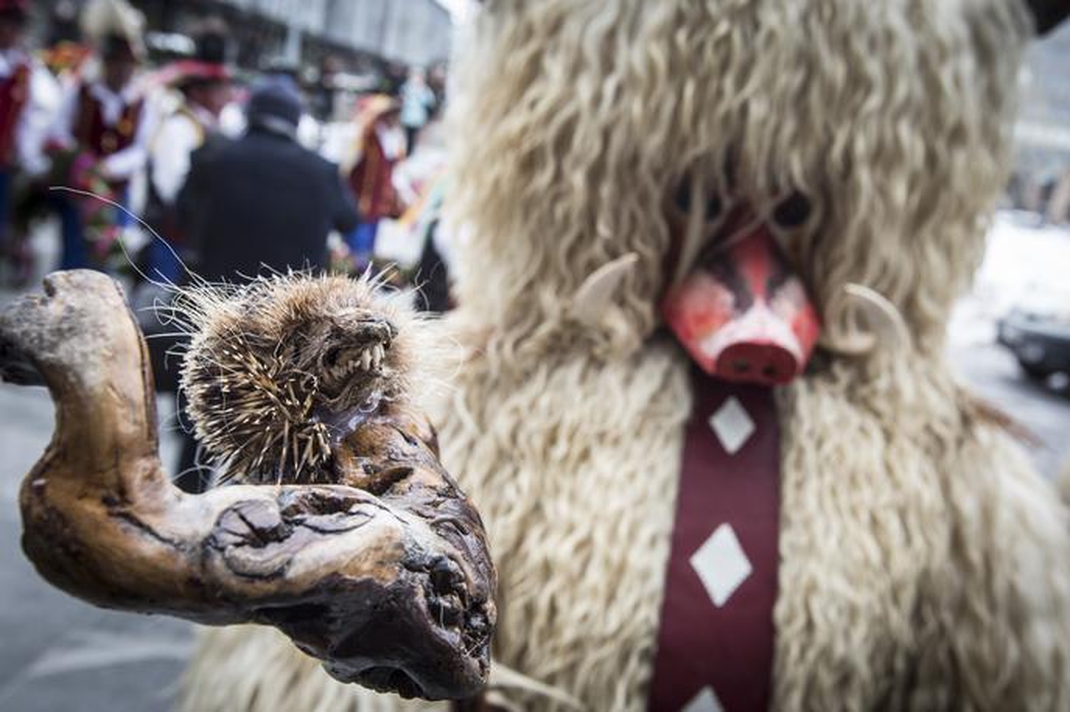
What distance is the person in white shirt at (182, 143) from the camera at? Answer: Approximately 461.1 centimetres.
